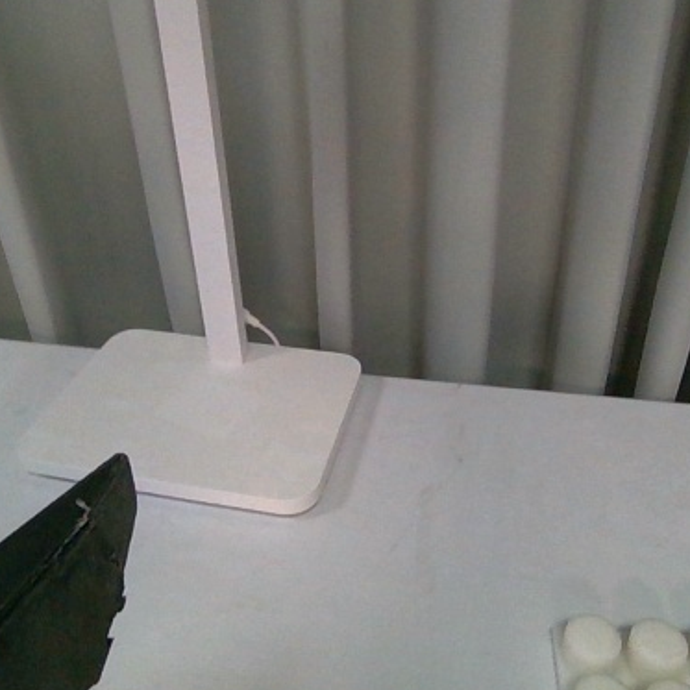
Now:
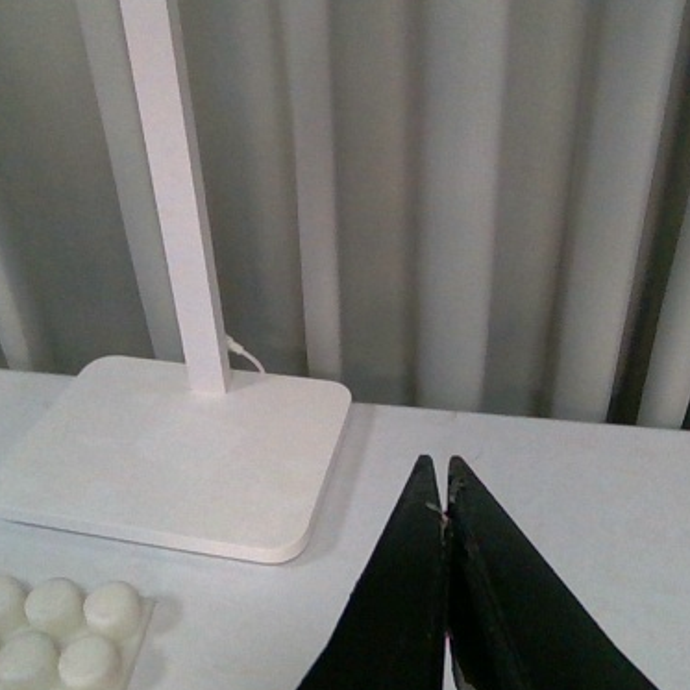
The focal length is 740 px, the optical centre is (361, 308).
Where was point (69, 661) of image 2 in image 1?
hidden
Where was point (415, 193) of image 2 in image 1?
[423, 176]
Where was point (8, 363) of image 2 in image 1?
[34, 337]
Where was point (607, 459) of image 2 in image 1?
[602, 428]
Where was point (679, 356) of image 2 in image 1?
[673, 333]
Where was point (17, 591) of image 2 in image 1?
hidden
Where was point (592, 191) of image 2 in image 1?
[590, 175]
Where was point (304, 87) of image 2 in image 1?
[319, 75]
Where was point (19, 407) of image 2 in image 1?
[47, 377]
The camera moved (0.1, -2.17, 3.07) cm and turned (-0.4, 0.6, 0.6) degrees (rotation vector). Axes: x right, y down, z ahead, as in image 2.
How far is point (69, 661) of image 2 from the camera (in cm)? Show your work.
Match in image 1: hidden, so can't triangulate
Depth by eye ≈ 34.6 cm
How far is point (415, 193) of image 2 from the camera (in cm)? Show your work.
Match in image 1: (423, 176)
Lens distortion: small
Corrected for the turn = (423, 176) rotated by (0.4, -0.6, -0.6) degrees = (414, 170)
Disparity in y = 170 − 193 = -23 px
Pixels from centre = 170 − 308 = -138 px
Depth = (focal length × move down − pixels from centre × move ahead) ÷ disparity = (740 × (-2.17) − (-138) × 3.07) ÷ (-23) = (-1605.8 − (-423.66)) ÷ (-23) = -1182.14 ÷ (-23) = 51.4 cm
